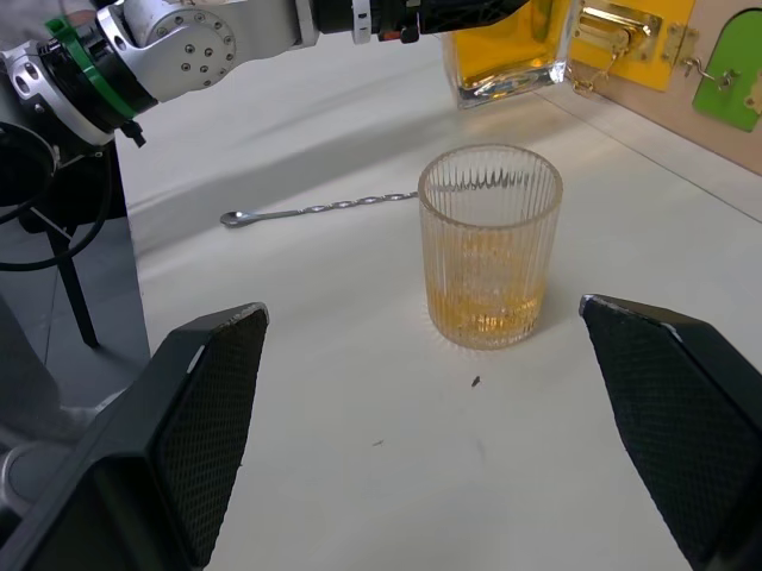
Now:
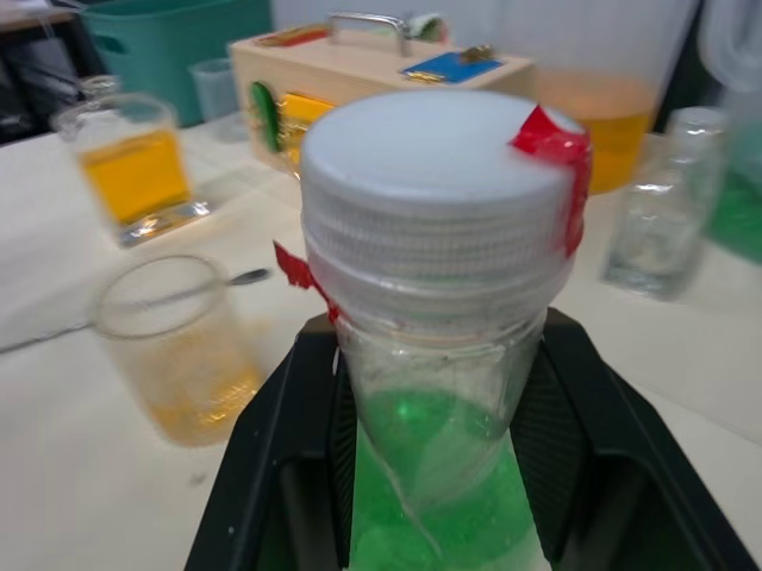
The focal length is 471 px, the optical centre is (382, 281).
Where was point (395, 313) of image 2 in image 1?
out of view
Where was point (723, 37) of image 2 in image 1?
out of view
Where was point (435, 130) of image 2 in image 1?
out of view
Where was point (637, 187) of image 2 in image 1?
out of view
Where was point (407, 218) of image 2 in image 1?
out of view
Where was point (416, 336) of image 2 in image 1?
out of view
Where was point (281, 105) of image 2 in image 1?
out of view
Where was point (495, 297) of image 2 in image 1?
out of view
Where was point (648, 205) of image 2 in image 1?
out of view
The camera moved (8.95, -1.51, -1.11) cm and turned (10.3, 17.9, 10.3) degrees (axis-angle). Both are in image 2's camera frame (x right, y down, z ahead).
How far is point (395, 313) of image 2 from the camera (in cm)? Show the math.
In image 1: out of view, so can't triangulate
Depth by eye ≈ 5.8 cm
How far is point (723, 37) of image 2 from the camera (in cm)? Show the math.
In image 1: out of view, so can't triangulate
Depth by eye ≈ 32.4 cm
